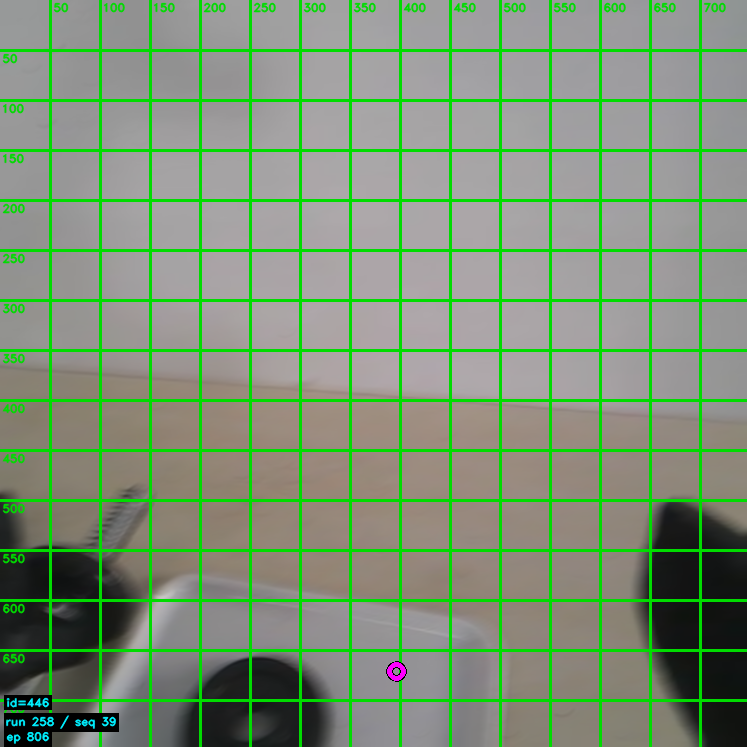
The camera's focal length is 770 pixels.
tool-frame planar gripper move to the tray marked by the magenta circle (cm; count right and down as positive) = (3.8, 32.2)
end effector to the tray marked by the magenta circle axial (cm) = 30.9
